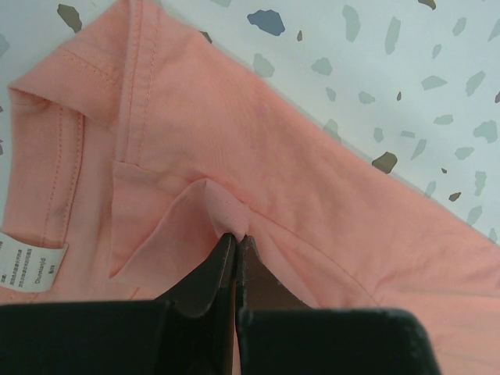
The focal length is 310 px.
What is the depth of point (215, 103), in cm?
15.5
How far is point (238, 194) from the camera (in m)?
0.176
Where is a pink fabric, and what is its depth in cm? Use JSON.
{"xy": [155, 148], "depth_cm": 15.1}
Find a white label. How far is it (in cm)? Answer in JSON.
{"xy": [28, 267], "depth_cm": 14.8}
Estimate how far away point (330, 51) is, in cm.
16.6
